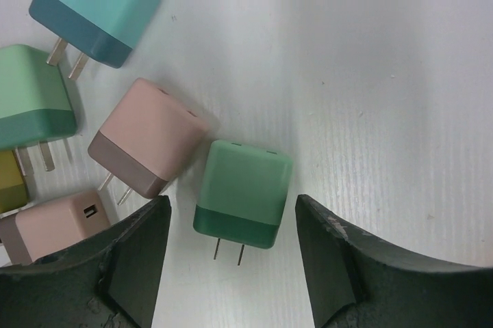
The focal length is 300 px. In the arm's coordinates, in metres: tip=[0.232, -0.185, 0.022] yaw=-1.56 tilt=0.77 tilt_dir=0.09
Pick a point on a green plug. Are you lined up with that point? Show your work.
Green plug: pixel (247, 175)
Spot straight below the gripper: (232, 201)
Error right in the picture ≈ 0.008 m
Error up in the picture ≈ 0.015 m
Picture right, in the arm's axes = (cos(yaw), sin(yaw)) = (cos(-1.56), sin(-1.56)) = (0.011, -1.000)
Picture up, in the arm's axes = (-sin(yaw), cos(yaw)) = (1.000, 0.011)
Move = error right × picture right + error up × picture up = 0.008 × (0.011, -1.000) + 0.015 × (1.000, 0.011) = (0.015, -0.008) m
New position = tip + move = (0.232, -0.185) + (0.015, -0.008) = (0.247, -0.193) m
Distance to move = √(0.015² + (-0.008)²) = 0.017 m
Lined up (within 0.02 m)? 0.017 < 0.02, so yes
